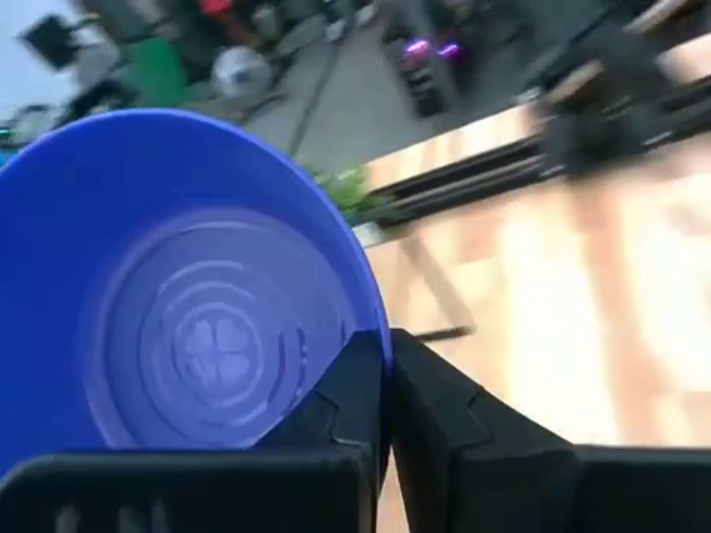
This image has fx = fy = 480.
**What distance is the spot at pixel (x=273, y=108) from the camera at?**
158 inches.

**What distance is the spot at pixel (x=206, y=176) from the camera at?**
5 inches.

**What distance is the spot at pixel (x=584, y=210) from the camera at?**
22 inches.

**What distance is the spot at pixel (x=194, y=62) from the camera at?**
176 inches.

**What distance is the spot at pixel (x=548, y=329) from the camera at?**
19 inches.

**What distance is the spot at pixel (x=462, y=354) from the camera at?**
20 inches.

